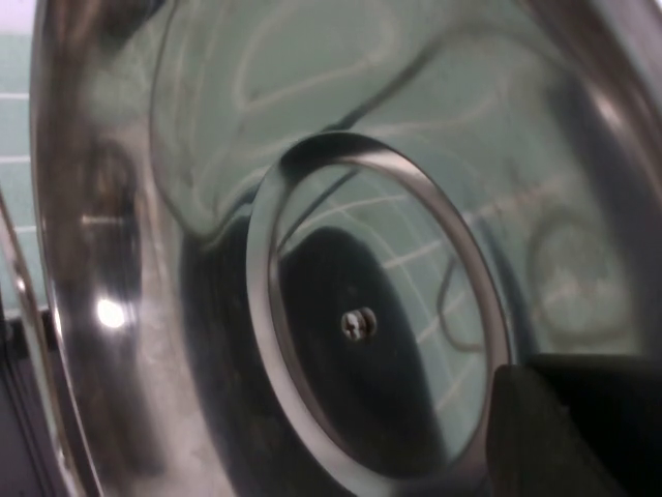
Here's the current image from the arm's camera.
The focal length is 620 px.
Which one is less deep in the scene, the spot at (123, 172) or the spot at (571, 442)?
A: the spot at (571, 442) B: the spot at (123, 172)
A
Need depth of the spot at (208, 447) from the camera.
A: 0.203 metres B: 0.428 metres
A
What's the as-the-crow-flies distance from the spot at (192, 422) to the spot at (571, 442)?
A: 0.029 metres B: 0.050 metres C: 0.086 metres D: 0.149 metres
D
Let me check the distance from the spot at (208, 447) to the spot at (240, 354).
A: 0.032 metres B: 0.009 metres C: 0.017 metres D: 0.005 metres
A
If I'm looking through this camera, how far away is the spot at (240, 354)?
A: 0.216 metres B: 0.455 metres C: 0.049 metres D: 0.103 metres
A
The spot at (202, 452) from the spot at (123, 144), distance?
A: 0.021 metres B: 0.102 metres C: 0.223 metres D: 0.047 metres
B
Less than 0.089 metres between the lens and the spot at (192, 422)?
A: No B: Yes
A
